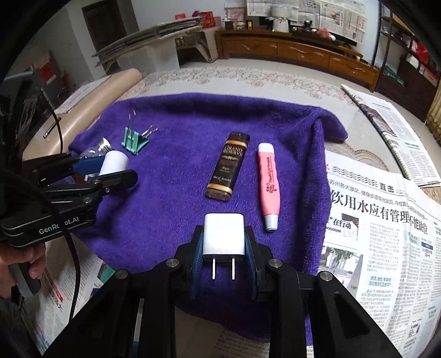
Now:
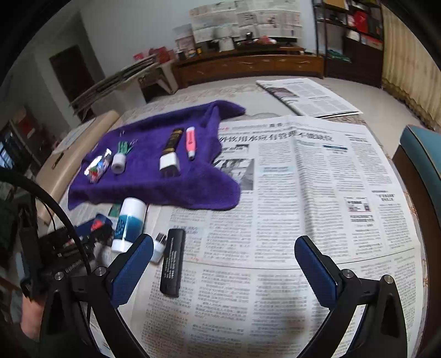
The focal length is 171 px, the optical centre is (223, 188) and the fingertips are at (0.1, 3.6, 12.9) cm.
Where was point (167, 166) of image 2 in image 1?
[226, 254]
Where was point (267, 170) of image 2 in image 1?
[372, 282]
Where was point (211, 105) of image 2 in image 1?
[312, 114]
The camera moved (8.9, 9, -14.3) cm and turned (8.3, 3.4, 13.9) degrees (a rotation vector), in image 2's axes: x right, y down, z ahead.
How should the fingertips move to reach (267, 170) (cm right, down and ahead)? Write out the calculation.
In image 1: (372, 282)
Lens distortion: too large to triangulate
Estimated depth ≈ 23.2 cm
Right of the camera = (x - centre x) × depth / focal length = (267 - 223) × 23.2 / 171 = 6.0 cm
Down from the camera = (y - centre y) × depth / focal length = (170 - 188) × 23.2 / 171 = -2.4 cm
Offset = (right, down, depth) - fingertips = (6.0, -2.4, 23.2) - (0.1, 3.6, 12.9) = (5.9, -6.0, 10.3) cm
Between the fingers? no
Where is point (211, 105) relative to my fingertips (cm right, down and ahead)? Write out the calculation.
In image 1: (312, 114)
Lens distortion: too large to triangulate
Estimated depth ≈ 30.7 cm
Right of the camera ≈ -2.4 cm
Down from the camera ≈ -16.3 cm
Offset = (right, down, depth) - fingertips = (-2.4, -16.3, 30.7) - (0.1, 3.6, 12.9) = (-2.5, -19.9, 17.8) cm
Between the fingers? no
